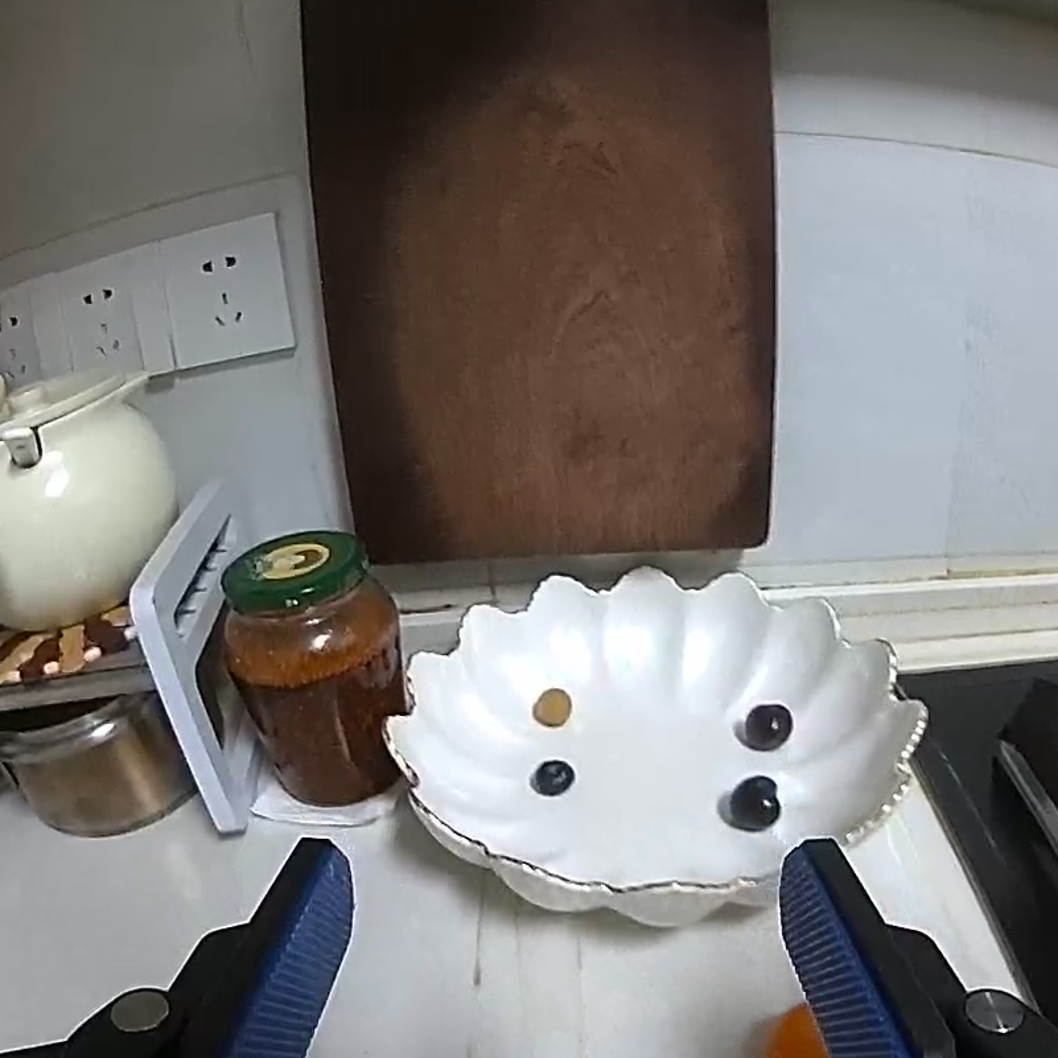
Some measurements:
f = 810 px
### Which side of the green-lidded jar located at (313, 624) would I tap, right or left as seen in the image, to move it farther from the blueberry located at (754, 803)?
right

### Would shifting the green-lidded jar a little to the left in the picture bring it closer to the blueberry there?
no

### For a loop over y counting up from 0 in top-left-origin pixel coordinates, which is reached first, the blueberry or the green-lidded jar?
the green-lidded jar

